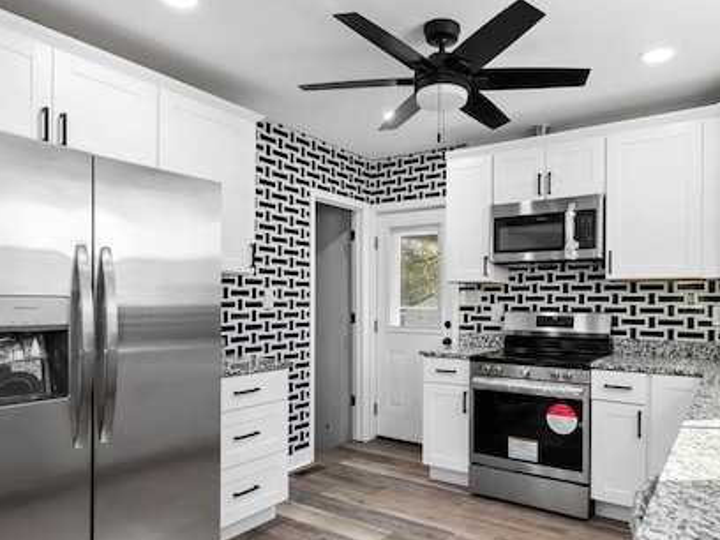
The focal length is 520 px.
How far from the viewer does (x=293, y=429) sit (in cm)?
386

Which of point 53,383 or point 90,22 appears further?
point 90,22

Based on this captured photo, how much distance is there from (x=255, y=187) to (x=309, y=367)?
58.3 inches

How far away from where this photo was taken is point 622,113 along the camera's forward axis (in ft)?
10.9

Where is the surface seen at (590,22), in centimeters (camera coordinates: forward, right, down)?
(230, 105, -112)

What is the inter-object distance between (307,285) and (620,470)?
2.55 m

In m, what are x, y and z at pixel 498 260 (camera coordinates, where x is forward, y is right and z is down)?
(3.49, 0.97, -0.06)

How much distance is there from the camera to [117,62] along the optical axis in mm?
2630

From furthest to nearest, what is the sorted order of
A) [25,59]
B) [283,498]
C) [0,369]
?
[283,498] > [25,59] > [0,369]

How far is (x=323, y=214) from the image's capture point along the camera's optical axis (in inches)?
185

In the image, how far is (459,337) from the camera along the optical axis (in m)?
4.11

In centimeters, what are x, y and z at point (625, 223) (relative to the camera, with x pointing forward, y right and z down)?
(304, 165, -29)

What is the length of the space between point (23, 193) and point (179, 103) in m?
1.24

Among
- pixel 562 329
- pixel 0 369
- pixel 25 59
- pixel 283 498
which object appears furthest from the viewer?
pixel 562 329

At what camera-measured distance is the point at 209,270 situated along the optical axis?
2.30m

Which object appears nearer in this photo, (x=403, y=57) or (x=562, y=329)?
(x=403, y=57)

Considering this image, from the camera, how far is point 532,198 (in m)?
3.41

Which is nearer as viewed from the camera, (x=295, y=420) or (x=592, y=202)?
(x=592, y=202)

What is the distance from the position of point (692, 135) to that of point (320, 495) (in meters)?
3.15

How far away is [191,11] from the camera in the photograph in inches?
96.1

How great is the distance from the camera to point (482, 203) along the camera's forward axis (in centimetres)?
363

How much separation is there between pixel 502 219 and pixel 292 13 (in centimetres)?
187

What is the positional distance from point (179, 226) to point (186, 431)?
0.84 meters
